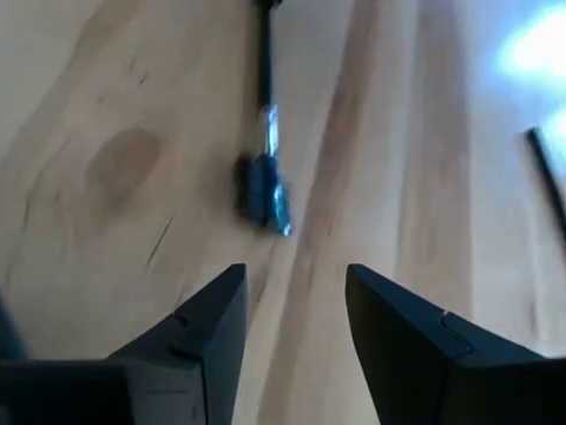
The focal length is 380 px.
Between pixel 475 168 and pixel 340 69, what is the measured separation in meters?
0.092

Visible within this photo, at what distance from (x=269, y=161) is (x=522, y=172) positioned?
173 millimetres

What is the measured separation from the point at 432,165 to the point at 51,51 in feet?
0.557

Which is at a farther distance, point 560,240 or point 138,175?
point 560,240

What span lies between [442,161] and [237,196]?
12.0 cm

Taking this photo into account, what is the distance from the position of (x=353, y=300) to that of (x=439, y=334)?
35 millimetres

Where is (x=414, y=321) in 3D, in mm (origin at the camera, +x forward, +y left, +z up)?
(72, -24, -20)

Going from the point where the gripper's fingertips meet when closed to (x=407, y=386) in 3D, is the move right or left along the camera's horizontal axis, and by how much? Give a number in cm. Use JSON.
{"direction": "right", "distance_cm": 1.8}

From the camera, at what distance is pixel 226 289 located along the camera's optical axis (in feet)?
0.278

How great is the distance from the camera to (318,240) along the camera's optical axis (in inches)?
5.66

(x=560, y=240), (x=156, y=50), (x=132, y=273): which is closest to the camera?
(x=132, y=273)

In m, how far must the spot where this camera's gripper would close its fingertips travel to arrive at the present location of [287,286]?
0.022

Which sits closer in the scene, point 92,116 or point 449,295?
point 92,116

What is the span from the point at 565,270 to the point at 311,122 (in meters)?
0.168

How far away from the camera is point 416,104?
20.8 cm

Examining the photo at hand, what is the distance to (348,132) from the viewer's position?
0.174 m

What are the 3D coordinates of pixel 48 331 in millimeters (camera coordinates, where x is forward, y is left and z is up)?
(93, 59, -30)

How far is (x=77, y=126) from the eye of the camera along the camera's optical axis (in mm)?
116

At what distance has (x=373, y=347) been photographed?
0.288 ft

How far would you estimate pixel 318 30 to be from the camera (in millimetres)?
191

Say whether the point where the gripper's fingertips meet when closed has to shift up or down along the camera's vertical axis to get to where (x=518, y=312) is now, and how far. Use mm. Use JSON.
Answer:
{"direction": "down", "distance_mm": 28}

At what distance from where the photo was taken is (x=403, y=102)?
0.203 meters

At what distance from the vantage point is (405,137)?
0.192m

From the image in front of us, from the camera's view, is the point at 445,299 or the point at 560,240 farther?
the point at 560,240

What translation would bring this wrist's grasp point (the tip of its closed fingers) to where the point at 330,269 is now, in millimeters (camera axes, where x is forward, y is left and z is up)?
(32, -12, -2)

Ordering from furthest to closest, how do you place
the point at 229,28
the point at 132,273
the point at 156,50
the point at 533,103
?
the point at 533,103, the point at 229,28, the point at 156,50, the point at 132,273

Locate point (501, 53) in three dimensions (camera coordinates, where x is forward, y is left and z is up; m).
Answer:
(0.283, -0.159, 0.115)
